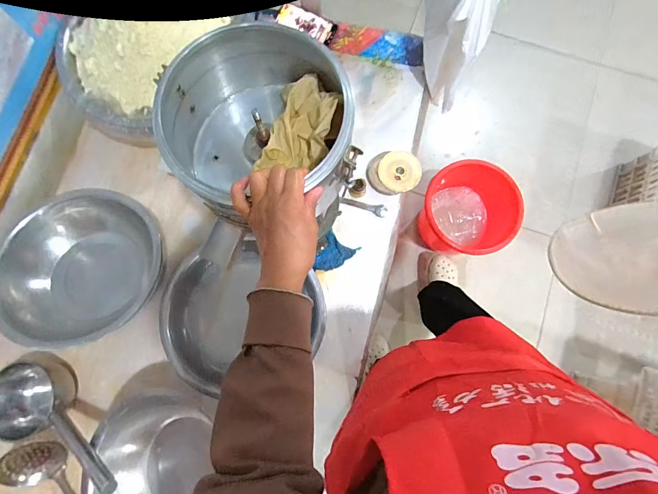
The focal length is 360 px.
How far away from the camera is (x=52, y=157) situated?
86.4 cm

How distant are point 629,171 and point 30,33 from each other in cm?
185.7

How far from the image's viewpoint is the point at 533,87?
4.569 ft

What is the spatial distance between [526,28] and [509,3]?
161mm

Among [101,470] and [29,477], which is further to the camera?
[29,477]

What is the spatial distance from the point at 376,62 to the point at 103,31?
2.020 ft

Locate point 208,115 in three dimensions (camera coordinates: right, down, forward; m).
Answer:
(-0.190, -0.209, 0.571)

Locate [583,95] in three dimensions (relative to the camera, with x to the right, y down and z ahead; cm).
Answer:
(99.5, -59.1, 141.3)

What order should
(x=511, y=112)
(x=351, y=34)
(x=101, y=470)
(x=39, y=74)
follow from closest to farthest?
(x=101, y=470) < (x=39, y=74) < (x=351, y=34) < (x=511, y=112)

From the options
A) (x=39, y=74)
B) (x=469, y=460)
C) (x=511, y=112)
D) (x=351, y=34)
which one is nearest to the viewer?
(x=469, y=460)

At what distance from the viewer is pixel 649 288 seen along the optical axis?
38.4 centimetres

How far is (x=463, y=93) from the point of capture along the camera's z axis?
53.58 inches

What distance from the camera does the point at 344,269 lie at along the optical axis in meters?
0.827

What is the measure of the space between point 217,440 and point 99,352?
613 mm

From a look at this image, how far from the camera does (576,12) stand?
185.1 cm

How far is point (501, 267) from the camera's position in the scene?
1283mm

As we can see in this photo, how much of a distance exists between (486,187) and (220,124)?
35.38 inches

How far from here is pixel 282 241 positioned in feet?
1.289

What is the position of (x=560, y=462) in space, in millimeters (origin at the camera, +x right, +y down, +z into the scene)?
(141, 131, 220)

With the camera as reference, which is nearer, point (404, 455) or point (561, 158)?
point (404, 455)

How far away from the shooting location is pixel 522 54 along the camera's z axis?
1368mm

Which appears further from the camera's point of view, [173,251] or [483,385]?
[173,251]

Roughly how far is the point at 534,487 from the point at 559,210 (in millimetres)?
1399
